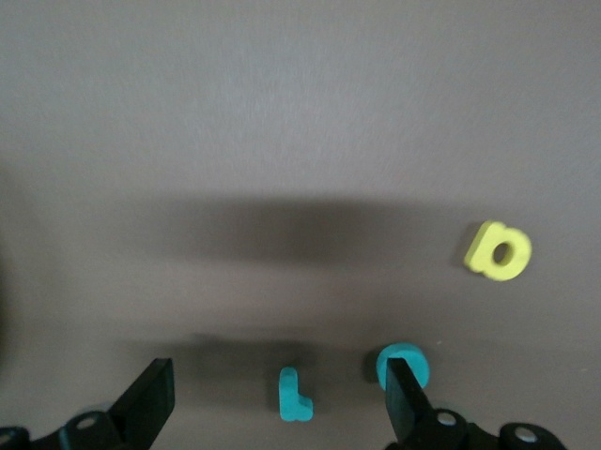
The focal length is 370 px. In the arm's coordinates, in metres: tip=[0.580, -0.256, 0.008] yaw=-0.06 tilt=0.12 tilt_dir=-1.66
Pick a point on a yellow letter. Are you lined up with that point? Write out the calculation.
Yellow letter: at (493, 234)
Going straight down, the gripper lands at: (282, 346)
Error right in the image ≈ 0.099 m
Error up in the image ≈ 0.056 m
Image right, in the arm's axes = (cos(yaw), sin(yaw)) = (cos(-0.06), sin(-0.06)) = (0.998, -0.060)
Image up, in the arm's axes = (-sin(yaw), cos(yaw)) = (0.060, 0.998)
Move = error right × image right + error up × image up = 0.099 × (0.998, -0.060) + 0.056 × (0.060, 0.998) = (0.102, 0.050) m
Target = tip + move = (0.580, -0.256) + (0.102, 0.050) = (0.682, -0.206) m
Length of the move = √(0.102² + 0.050²) = 0.114 m
Lined up (within 0.02 m)? 0.114 ≥ 0.02, so no
